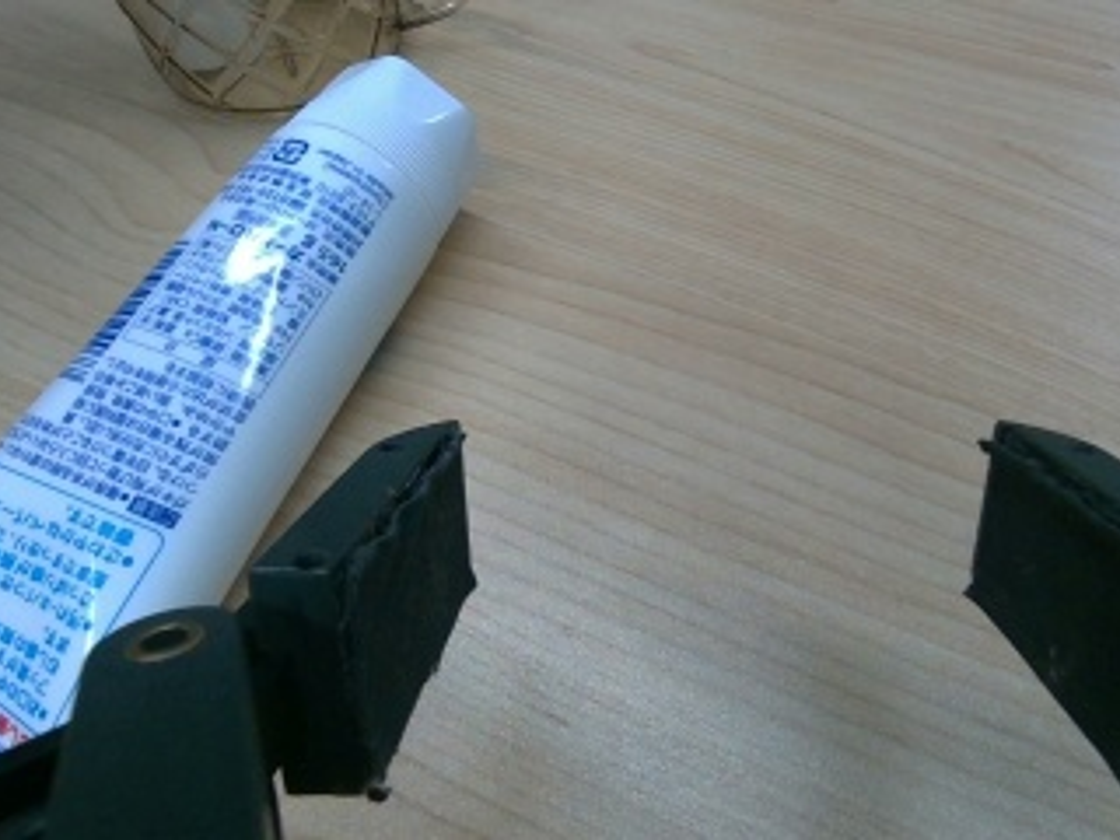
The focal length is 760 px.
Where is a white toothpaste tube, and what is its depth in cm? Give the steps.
Location: (92, 533)
Edges: (86, 352), (268, 516)
Size in pixels = sqrt((268 - 86)^2 + (516 - 352)^2) = 245 px
Actual size ≈ 4.1 cm
Depth = focal length * actual size / size in pixels = 760 * 4.1 / 245 = 12.7 cm
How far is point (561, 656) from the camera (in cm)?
13.0
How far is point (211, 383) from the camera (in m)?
0.13
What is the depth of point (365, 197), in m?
0.15
